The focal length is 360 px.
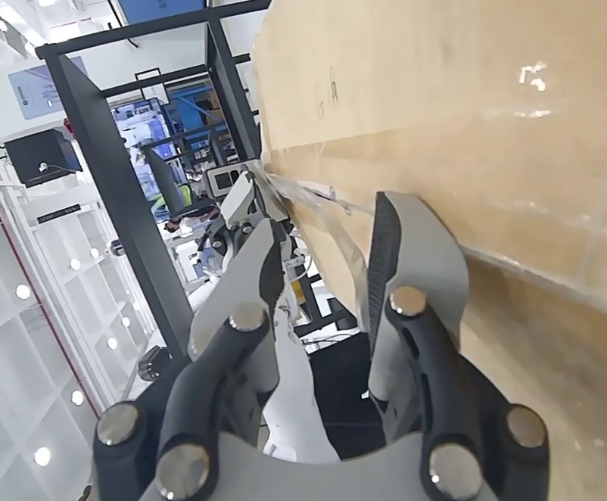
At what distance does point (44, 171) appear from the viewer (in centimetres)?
343.6

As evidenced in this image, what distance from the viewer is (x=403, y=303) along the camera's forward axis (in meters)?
0.081

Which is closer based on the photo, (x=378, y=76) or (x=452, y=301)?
(x=452, y=301)

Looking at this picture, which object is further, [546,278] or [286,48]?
[286,48]

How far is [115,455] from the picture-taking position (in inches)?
2.71

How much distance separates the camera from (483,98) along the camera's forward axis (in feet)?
0.270

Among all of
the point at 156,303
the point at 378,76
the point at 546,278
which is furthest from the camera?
the point at 156,303

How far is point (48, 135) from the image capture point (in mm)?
3353

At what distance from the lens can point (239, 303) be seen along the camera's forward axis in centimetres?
8.9

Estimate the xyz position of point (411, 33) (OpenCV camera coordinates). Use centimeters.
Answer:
(3.2, -6.4, 10.0)

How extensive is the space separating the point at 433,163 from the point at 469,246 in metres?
0.028

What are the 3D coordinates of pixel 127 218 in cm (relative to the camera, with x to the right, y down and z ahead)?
(-36.2, -6.1, 77.6)

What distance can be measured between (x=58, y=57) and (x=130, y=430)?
833 millimetres

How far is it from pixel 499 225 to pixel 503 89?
0.110ft

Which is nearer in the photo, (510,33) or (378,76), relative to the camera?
(510,33)

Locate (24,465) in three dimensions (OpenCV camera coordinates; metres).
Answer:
(-2.685, 2.070, 3.844)

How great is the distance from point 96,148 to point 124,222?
0.515 feet

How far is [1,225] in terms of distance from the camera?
182.49 inches

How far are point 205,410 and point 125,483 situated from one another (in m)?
0.017

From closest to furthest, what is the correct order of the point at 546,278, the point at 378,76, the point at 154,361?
the point at 546,278 → the point at 378,76 → the point at 154,361

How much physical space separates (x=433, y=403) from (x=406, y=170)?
83 millimetres

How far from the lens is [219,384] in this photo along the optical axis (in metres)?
0.072

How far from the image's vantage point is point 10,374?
13.549 ft
